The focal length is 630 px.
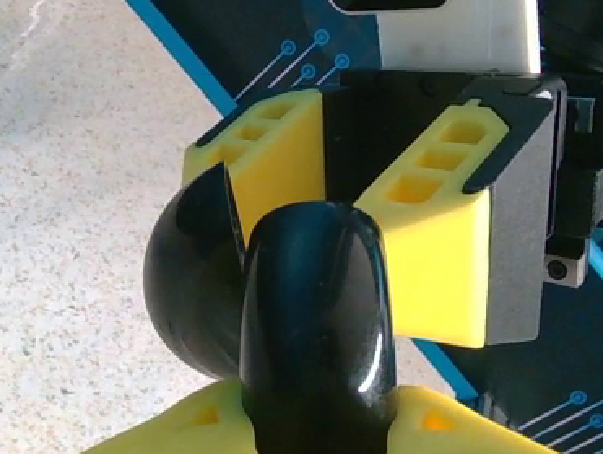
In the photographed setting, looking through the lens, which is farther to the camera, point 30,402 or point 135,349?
point 135,349

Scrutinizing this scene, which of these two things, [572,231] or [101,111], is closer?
[572,231]

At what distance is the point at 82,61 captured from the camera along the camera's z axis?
578mm

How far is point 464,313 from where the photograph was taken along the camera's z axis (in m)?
0.13

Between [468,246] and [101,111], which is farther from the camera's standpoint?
[101,111]

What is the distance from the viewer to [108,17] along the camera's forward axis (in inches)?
25.88

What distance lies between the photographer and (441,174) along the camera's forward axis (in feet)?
0.44

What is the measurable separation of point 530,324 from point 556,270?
3.8 centimetres

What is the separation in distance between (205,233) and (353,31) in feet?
2.06

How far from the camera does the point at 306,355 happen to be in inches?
2.99

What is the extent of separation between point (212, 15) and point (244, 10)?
0.04 m

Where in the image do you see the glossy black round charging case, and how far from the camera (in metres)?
[316, 358], 0.076 metres

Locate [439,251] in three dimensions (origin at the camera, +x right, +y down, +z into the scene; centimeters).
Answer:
(2.8, 0.5, 12.6)

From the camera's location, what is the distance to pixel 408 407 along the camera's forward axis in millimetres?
83

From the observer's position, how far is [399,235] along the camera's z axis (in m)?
0.12

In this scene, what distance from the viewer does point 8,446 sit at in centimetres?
33.1

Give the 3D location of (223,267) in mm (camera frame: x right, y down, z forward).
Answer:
(-14, 7, 115)

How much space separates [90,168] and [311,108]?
0.36 m
